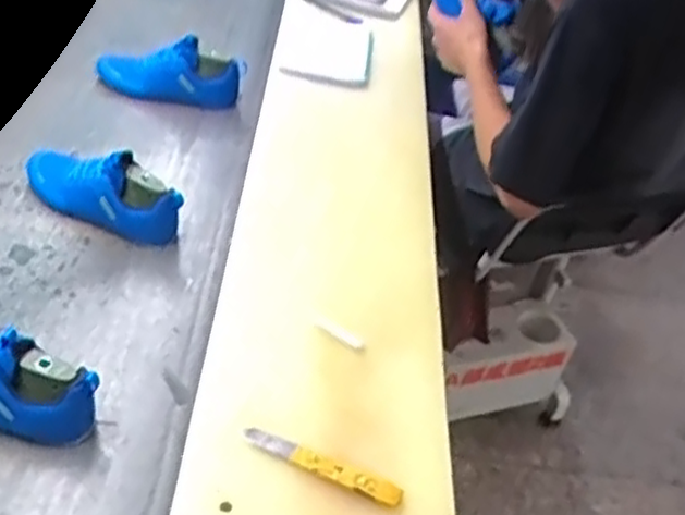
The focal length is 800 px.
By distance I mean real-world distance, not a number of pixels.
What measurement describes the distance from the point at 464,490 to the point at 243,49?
1.020 meters

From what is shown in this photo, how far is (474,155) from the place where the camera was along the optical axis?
1.222 m

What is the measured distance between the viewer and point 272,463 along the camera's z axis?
0.794m

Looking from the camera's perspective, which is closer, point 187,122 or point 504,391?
point 187,122

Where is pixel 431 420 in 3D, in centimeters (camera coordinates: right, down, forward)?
(9.7, 17.8, 87.0)

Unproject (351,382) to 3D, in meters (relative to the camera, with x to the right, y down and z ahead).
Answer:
(0.010, 0.142, 0.903)

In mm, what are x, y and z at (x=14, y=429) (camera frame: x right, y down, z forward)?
(-335, 176, 817)

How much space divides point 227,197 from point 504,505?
973 mm

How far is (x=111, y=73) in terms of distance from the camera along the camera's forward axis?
1.393 metres

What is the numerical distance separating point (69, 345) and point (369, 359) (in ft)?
1.171

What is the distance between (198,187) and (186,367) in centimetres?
35.9

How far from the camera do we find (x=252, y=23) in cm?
153.8

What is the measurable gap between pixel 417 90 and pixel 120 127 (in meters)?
0.527

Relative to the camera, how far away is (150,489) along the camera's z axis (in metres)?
0.808

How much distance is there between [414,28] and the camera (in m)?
1.621

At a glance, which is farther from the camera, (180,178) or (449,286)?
(449,286)

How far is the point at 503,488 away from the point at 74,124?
3.779ft

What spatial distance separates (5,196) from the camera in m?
1.127

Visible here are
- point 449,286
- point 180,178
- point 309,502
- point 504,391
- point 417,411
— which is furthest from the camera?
point 504,391

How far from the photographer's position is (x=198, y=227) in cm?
113.3

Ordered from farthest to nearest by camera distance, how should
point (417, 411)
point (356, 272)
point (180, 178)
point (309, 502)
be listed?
point (180, 178) > point (356, 272) > point (417, 411) > point (309, 502)

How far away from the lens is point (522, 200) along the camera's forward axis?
1143 millimetres
